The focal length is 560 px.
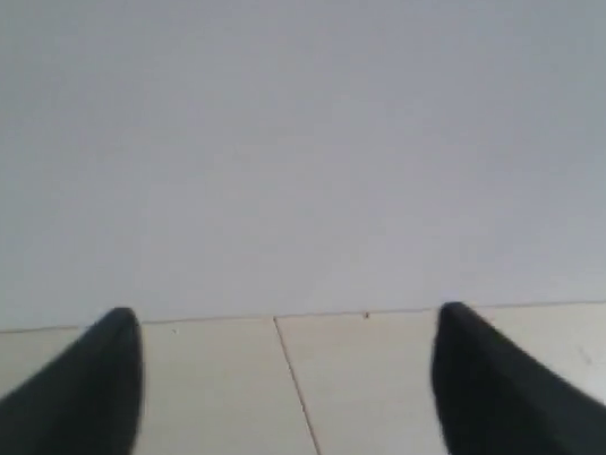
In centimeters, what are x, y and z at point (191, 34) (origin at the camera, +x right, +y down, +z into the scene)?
(-6.5, -11.4, 32.3)

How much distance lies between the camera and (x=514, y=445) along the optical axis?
0.073 m

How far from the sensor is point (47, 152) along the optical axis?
0.341 meters

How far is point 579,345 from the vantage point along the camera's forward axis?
0.749m

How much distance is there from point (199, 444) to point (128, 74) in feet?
0.980

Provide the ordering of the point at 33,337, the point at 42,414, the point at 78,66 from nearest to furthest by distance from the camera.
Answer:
1. the point at 42,414
2. the point at 78,66
3. the point at 33,337

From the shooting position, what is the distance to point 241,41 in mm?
339

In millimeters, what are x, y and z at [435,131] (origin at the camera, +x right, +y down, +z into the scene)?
(110, -79, 461)

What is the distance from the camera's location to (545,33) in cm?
42.4

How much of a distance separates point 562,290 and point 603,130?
314mm

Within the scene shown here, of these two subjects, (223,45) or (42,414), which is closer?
(42,414)

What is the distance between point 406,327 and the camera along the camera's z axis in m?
0.659

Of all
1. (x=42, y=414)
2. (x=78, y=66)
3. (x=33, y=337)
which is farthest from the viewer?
(x=33, y=337)

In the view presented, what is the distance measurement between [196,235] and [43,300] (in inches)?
4.97

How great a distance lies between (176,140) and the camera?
37.0cm

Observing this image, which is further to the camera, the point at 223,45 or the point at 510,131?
the point at 510,131

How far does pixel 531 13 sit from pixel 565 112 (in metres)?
0.131

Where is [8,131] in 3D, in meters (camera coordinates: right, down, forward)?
(-0.172, -0.056, 0.323)

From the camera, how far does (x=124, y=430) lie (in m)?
0.087

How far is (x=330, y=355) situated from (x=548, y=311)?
36.0 cm

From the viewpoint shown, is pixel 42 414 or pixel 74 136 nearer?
pixel 42 414

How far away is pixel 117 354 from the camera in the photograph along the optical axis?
94 mm
